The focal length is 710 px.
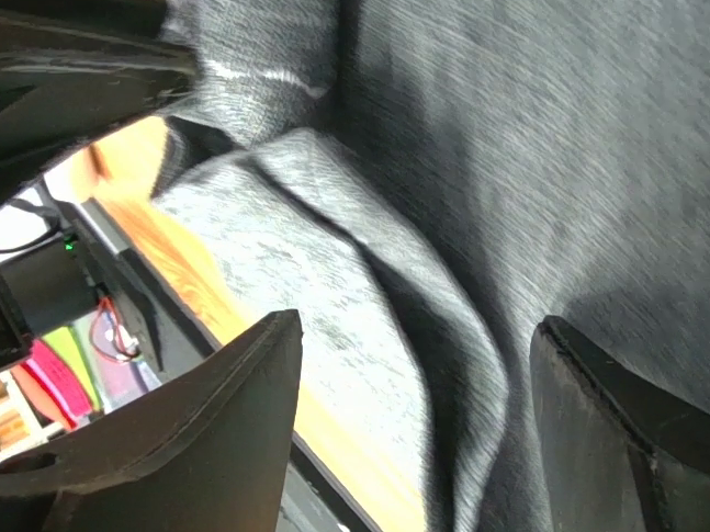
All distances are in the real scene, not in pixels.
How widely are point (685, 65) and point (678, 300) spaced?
40 mm

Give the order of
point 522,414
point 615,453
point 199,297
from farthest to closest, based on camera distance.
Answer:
point 199,297 → point 522,414 → point 615,453

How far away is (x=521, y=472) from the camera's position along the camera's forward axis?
17.2 centimetres

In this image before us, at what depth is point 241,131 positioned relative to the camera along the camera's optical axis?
0.157 metres

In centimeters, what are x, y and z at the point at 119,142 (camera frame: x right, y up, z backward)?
(-12.3, 6.5, -38.1)

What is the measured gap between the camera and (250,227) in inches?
7.30

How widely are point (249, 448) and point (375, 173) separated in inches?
3.33

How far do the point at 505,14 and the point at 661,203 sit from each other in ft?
0.142

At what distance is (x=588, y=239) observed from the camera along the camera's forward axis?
0.129 meters

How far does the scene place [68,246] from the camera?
543mm

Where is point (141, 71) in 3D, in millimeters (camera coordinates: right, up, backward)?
(-40, 37, -137)

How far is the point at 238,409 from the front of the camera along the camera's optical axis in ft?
0.334

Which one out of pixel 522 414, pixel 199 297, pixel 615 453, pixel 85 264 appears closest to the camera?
pixel 615 453

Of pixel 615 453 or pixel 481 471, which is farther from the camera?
pixel 481 471

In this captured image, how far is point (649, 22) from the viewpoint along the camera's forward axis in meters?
0.101

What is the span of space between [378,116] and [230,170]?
0.122 ft

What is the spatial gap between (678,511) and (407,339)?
0.372 feet

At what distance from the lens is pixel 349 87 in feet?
0.552

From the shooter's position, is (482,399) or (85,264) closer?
(482,399)

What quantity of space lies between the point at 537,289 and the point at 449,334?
0.028 m

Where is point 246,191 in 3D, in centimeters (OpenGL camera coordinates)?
(-2.6, 1.8, -17.3)

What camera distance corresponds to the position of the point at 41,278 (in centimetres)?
52.7

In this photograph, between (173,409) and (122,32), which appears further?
(122,32)
